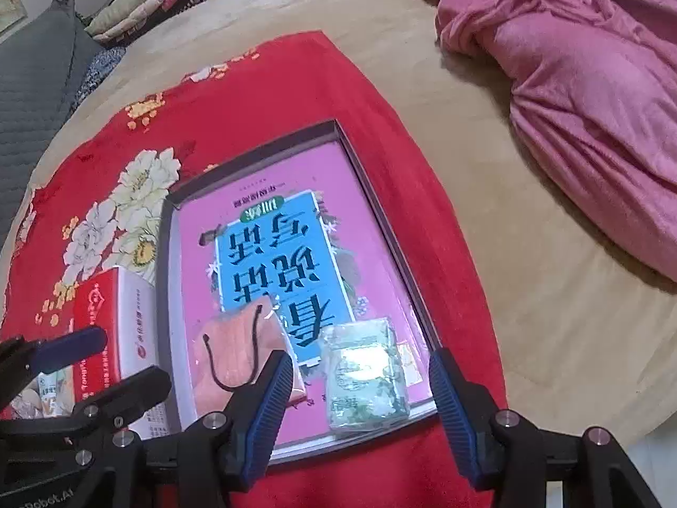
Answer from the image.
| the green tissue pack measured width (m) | 0.05 |
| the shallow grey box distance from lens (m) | 0.26 |
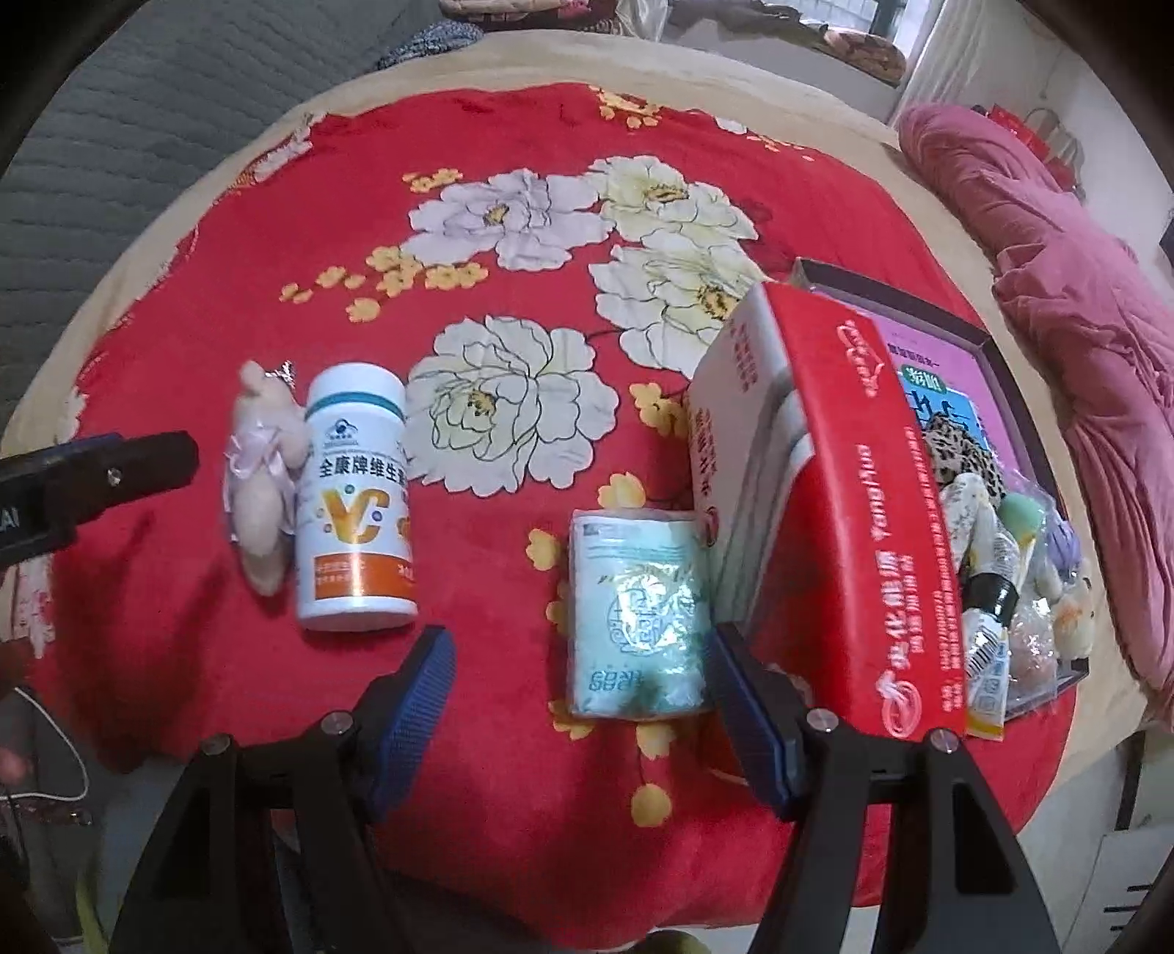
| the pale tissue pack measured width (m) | 0.05 |
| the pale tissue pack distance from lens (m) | 0.15 |
